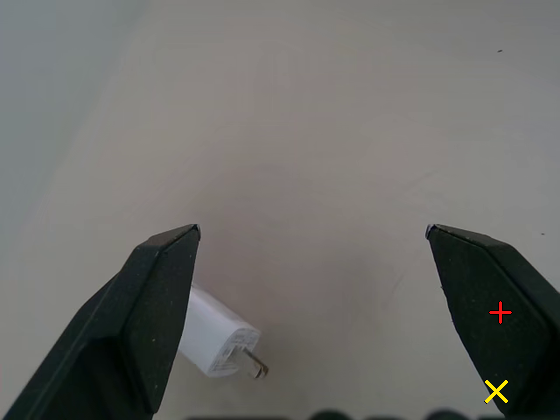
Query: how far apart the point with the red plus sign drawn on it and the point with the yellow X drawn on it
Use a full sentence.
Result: Going straight from the point with the red plus sign drawn on it to the point with the yellow X drawn on it covers 0.017 m.
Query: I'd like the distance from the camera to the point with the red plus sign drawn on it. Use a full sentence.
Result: The picture puts the point with the red plus sign drawn on it at a depth of 0.069 m.
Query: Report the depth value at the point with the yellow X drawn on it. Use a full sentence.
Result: Along the camera's viewing axis, the point with the yellow X drawn on it is 0.070 m out.
